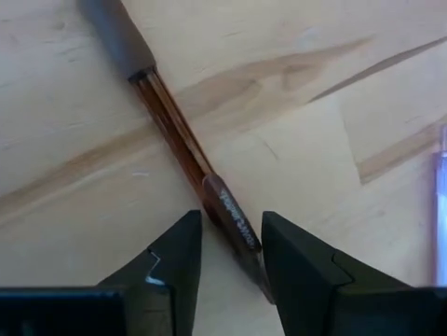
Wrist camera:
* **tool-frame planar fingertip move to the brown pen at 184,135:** left 2 centimetres and up 3 centimetres
